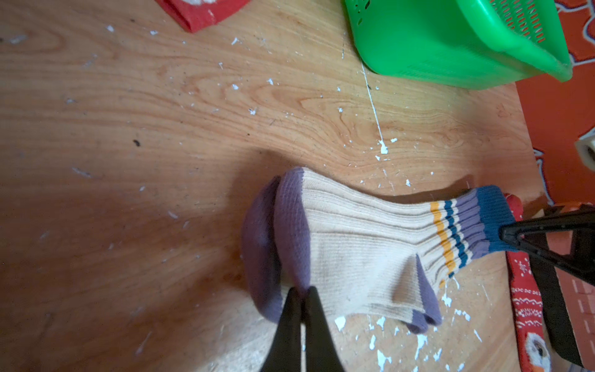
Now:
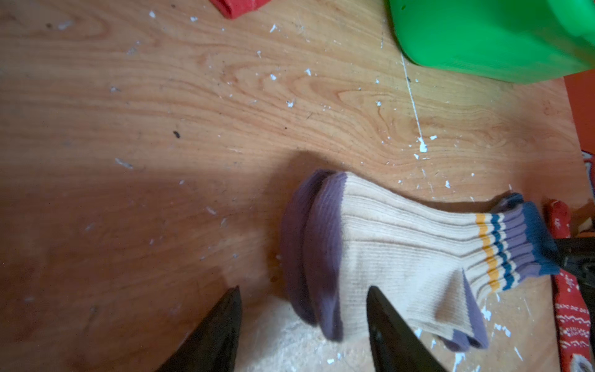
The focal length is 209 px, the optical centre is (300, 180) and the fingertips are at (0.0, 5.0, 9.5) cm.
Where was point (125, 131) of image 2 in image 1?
[82, 141]
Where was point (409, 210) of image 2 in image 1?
[365, 203]
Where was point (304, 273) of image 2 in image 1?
[266, 267]
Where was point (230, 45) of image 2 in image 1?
[191, 57]
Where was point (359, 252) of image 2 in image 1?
[320, 243]
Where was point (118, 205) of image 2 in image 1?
[76, 213]
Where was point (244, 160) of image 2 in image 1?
[206, 166]
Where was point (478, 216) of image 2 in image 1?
[432, 205]
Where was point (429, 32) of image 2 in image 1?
[383, 45]
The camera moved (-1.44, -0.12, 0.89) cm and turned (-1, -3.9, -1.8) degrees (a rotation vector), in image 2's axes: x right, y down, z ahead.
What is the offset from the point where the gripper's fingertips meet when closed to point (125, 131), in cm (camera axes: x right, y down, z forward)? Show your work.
Same point in image 1: (82, 141)
Lens distortion: small
With the camera's turn undone = (82, 141) rotated by (1, 3.9, 1.8) degrees = (110, 134)
Shift in x = 110 − 125 = -15 px
Pixels from centre = 110 − 300 = -190 px
Depth = (focal length × move right − pixels from centre × move ahead) ÷ shift = (209 × (-1.44) − (-190) × 0.89) ÷ (-15) = (-300.96 − (-169.1)) ÷ (-15) = -131.86 ÷ (-15) = 8.8 cm
Right of the camera ≈ -7.4 cm
Down from the camera ≈ -1.9 cm
Offset = (right, down, depth) − fingertips = (-7.4, -1.9, 8.8) − (0.0, 5.0, 9.5) = (-7.4, -6.9, -0.7) cm
Between the fingers? no
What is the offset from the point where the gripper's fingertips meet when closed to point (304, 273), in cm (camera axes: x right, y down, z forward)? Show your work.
Same point in image 1: (266, 267)
Lens distortion: small
With the camera's turn undone = (266, 267) rotated by (1, 3.9, 1.8) degrees = (278, 261)
Shift in x = 278 − 304 = -26 px
Pixels from centre = 278 − 300 = -22 px
Depth = (focal length × move right − pixels from centre × move ahead) ÷ shift = (209 × (-1.44) − (-22) × 0.89) ÷ (-26) = (-300.96 − (-19.58)) ÷ (-26) = -281.38 ÷ (-26) = 10.8 cm
Right of the camera ≈ 0.2 cm
Down from the camera ≈ 4.5 cm
Offset = (right, down, depth) − fingertips = (0.2, 4.5, 10.8) − (0.0, 5.0, 9.5) = (0.2, -0.5, 1.3) cm
Between the fingers? maybe
